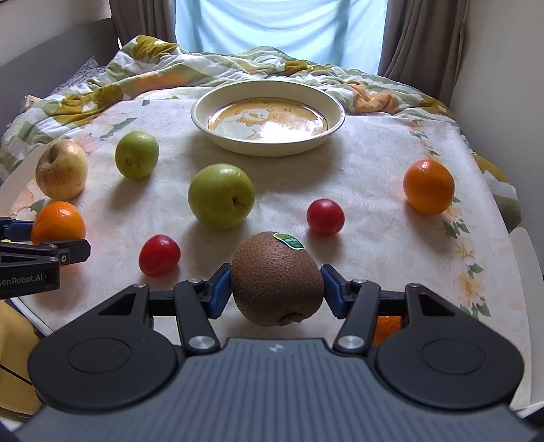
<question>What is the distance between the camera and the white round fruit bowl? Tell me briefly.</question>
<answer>It's 35.0 cm away.</answer>
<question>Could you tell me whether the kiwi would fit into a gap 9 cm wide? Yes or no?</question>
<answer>yes</answer>
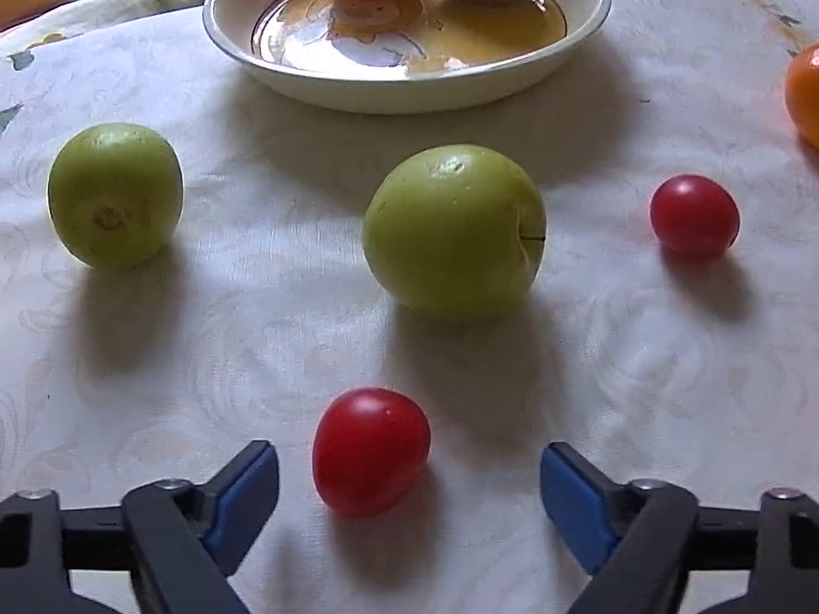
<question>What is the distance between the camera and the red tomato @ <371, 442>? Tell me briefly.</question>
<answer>It's 14.9 cm away.</answer>
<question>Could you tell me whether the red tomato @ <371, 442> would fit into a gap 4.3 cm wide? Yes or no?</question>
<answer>yes</answer>
